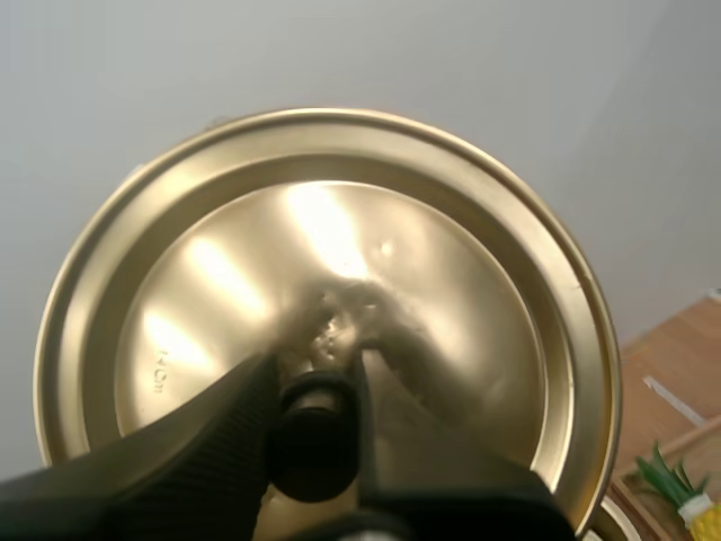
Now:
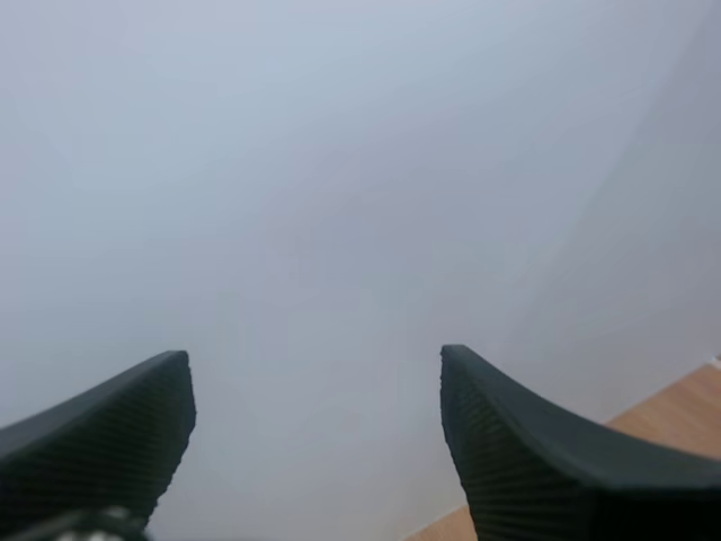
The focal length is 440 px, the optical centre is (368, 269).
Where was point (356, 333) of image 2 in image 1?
hidden
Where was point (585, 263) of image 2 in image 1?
[582, 187]
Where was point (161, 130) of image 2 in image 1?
[97, 32]
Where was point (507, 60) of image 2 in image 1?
out of view
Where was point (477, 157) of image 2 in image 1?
[466, 66]
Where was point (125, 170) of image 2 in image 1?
[59, 83]
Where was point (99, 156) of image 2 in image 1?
[24, 64]
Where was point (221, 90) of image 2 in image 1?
out of view
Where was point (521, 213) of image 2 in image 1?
[514, 132]
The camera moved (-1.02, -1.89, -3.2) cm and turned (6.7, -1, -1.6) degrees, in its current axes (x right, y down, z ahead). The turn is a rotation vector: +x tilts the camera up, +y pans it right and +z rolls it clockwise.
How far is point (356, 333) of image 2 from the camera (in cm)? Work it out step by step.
Same point in image 1: hidden, so can't triangulate
Depth ≈ 46.1 cm
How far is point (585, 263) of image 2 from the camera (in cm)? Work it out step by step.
Same point in image 1: (582, 187)
Lens distortion: small
Corrected for the turn = (582, 187) rotated by (-6.7, 1, 1.6) degrees = (590, 245)
Shift in y = 245 - 263 = -18 px
Pixels from centre = 245 - 269 = -24 px
Depth = (focal length * move down - pixels from centre * move ahead) / shift = (440 * (-1.89) - (-24) * (-3.2)) / (-18) = (-831.6 - 76.8) / (-18) = -908.4 / (-18) = 50.5 cm
